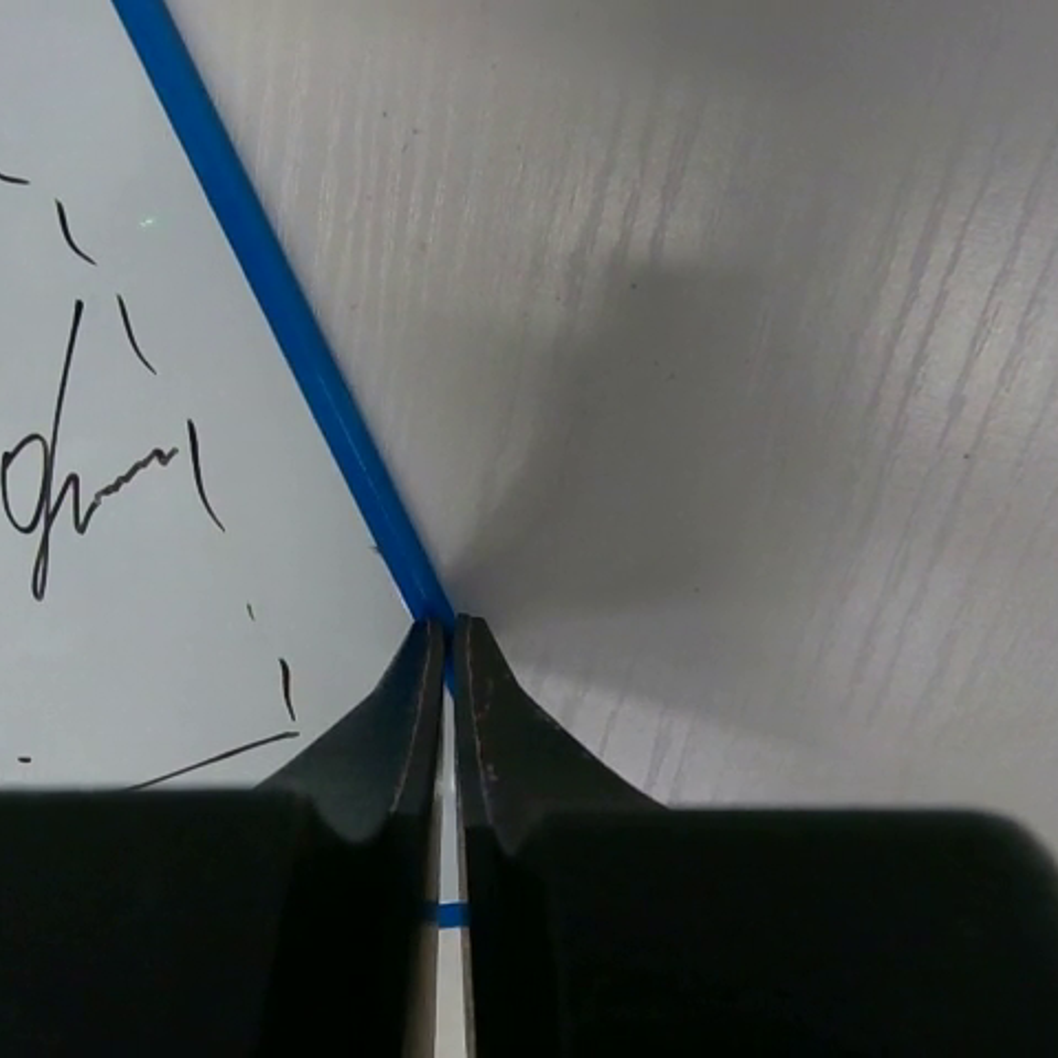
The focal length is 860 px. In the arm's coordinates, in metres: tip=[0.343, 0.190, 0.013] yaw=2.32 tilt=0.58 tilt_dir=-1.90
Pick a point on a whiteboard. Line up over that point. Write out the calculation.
Whiteboard: pixel (65, 549)
Going straight down, the gripper lands at: (457, 629)
Error right in the picture ≈ -0.083 m
Error up in the picture ≈ 0.006 m
Picture right, in the arm's axes = (cos(yaw), sin(yaw)) = (cos(2.32), sin(2.32)) = (-0.681, 0.732)
Picture up, in the arm's axes = (-sin(yaw), cos(yaw)) = (-0.732, -0.681)
Move = error right * picture right + error up * picture up = -0.083 * (-0.681, 0.732) + 0.006 * (-0.732, -0.681) = (0.052, -0.065) m
Target = tip + move = (0.343, 0.190) + (0.052, -0.065) = (0.395, 0.125) m
Length of the move = sqrt(0.052^2 + (-0.065)^2) = 0.083 m
Lined up already (within 0.02 m)? 0.083 >= 0.02, so no
